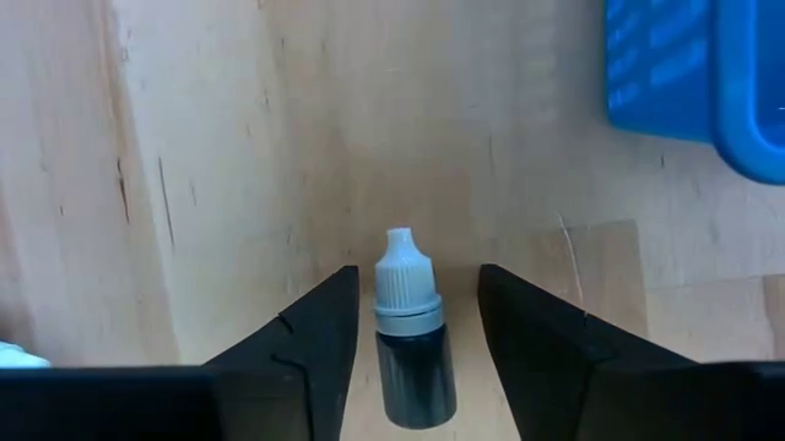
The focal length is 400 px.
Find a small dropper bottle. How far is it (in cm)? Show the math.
Pixel: (412, 341)
Opposite edges: (376, 332), (444, 324)
Span in pixels = sqrt((444 - 376)^2 + (332 - 324)^2) = 68 px
Physical span: about 1.7 cm
Depth = focal length * physical span / span in pixels = 400 * 1.7 / 68 = 10.0 cm
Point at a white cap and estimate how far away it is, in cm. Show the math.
Pixel: (407, 308)
Opposite edges: (399, 228), (411, 335)
Span in pixels = sqrt((411 - 399)^2 + (335 - 228)^2) = 108 px
Physical span: about 2.6 cm
Depth = focal length * physical span / span in pixels = 400 * 2.6 / 108 = 9.6 cm
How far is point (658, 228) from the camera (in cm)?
10.5
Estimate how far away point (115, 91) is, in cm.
11.1
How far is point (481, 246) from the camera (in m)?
0.108
